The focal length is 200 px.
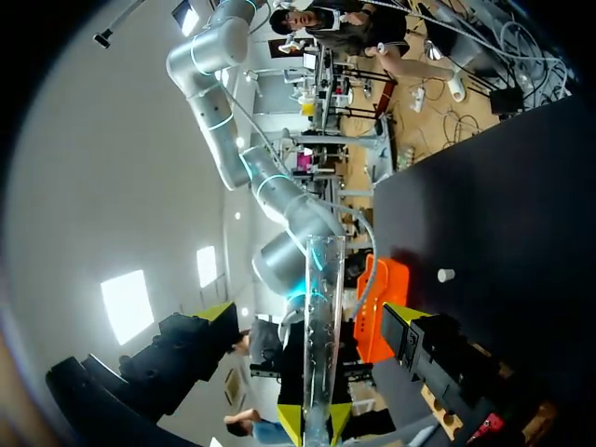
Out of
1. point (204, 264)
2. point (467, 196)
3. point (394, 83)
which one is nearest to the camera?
point (467, 196)

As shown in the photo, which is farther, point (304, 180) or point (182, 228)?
point (304, 180)

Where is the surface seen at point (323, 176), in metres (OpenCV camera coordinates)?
(0.391, -1.409, 4.772)

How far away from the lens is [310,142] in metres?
2.199

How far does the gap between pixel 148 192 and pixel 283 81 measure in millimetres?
5417

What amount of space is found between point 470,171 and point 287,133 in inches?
83.70

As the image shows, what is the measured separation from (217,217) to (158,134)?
2.104 m

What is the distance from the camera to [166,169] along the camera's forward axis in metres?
1.887

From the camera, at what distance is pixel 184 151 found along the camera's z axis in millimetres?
2248

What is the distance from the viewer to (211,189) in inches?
128.03

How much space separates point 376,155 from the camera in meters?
2.161

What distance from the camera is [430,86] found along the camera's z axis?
1025 mm

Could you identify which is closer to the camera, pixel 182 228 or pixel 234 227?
pixel 182 228

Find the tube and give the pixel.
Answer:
(321, 336)

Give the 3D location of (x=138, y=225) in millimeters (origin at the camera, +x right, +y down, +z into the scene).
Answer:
(-1731, -76, 1469)

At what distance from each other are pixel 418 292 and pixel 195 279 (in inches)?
118.15

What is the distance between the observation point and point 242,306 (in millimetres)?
4408

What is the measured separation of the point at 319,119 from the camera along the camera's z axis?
4500 mm
